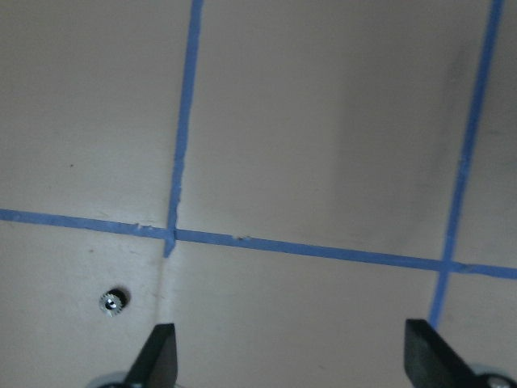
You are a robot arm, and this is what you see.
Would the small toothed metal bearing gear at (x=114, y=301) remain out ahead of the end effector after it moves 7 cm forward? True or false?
true

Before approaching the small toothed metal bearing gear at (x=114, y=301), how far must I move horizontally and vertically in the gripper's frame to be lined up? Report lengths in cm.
left 14.6 cm / down 6.0 cm

